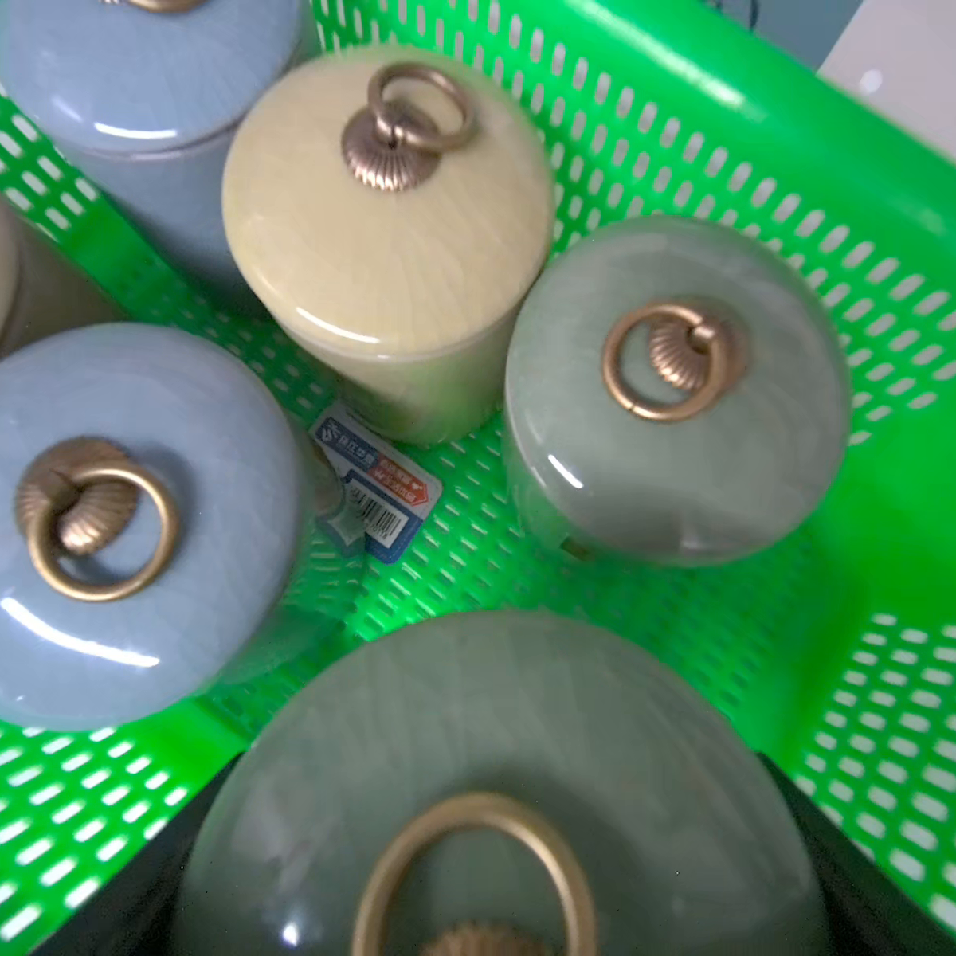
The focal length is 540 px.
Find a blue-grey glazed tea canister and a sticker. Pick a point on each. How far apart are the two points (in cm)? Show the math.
Blue-grey glazed tea canister: pixel (129, 559), depth ≈ 10.0 cm
Sticker: pixel (394, 492), depth ≈ 20.1 cm
Offset across the image ≈ 3.2 cm
Depth offset = 20.1 - 10.0 = 10.1 cm
Total distance = sqrt(offset across the image^2 + depth offset^2) = sqrt(3.2^2 + 10.1^2) = 10.6 cm
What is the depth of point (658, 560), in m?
0.120
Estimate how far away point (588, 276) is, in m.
0.124
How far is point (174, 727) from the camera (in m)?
0.173
